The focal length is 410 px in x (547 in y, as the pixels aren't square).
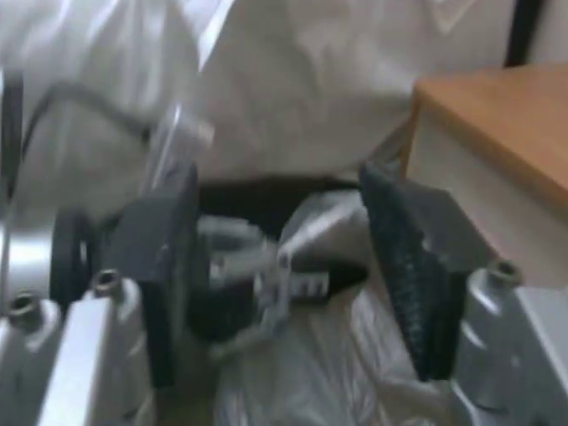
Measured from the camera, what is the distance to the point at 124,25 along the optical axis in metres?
0.291

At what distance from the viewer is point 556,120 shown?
489 mm

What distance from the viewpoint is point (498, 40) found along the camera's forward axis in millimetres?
700

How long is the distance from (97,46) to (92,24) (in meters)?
0.012

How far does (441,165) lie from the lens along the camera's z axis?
20.71 inches

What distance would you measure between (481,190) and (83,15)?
1.404 ft

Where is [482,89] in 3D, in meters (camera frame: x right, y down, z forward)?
(0.259, -0.122, 0.551)

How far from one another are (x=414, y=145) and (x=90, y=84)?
0.425 m

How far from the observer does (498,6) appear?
0.677 metres

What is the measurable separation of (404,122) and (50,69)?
508 millimetres

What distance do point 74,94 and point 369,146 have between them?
1.479 ft

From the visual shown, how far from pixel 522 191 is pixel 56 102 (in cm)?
43.6

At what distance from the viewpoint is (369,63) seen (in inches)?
23.21

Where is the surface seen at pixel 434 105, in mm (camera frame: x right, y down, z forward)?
(183, -100, 514)

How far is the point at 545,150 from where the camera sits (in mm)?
431

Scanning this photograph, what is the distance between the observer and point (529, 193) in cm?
42.7

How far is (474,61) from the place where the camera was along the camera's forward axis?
672mm

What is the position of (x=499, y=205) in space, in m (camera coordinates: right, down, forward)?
(0.231, -0.007, 0.461)
